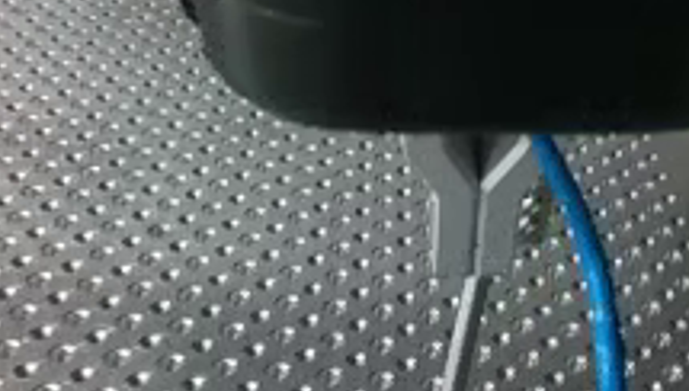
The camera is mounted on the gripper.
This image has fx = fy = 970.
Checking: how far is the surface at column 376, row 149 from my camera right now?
51 cm
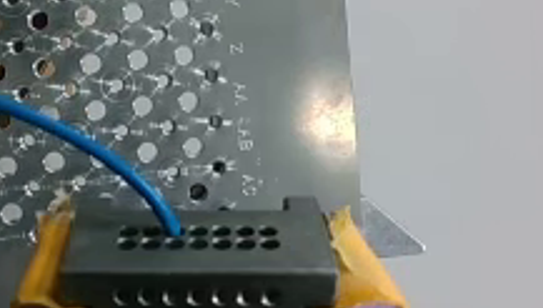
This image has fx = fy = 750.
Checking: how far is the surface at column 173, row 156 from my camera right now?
32 cm
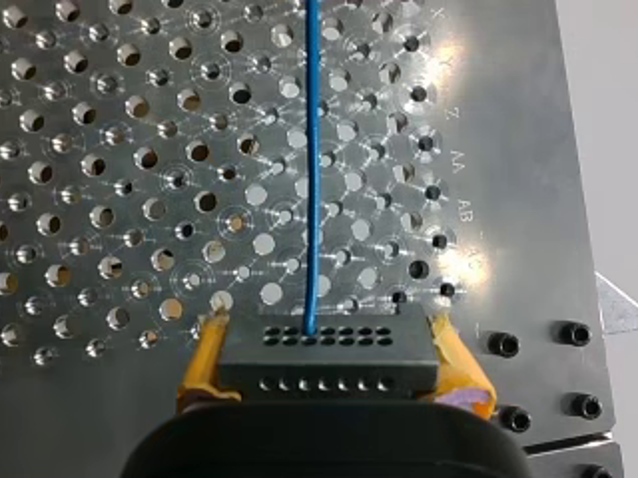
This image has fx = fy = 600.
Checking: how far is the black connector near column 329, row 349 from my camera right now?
11 cm
